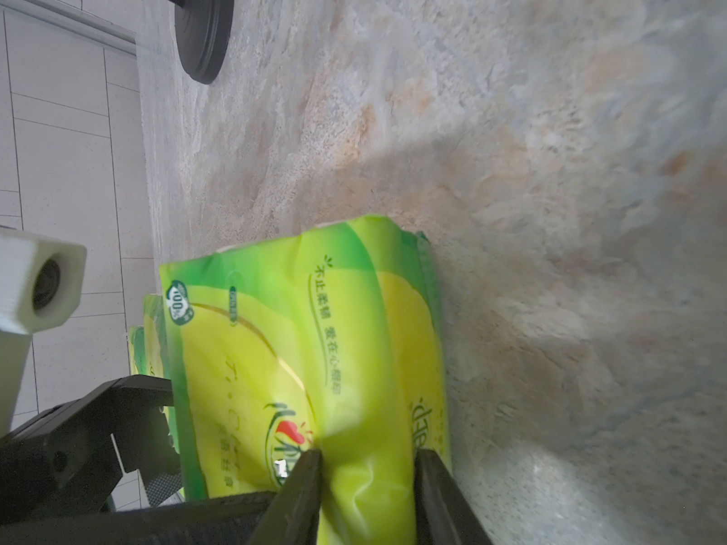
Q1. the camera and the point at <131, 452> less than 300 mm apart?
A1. yes

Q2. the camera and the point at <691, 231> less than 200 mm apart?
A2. yes

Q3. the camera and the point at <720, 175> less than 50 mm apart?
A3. no

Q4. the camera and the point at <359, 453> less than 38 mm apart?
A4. no

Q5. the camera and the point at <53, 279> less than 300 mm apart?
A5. yes

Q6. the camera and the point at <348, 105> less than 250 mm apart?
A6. yes

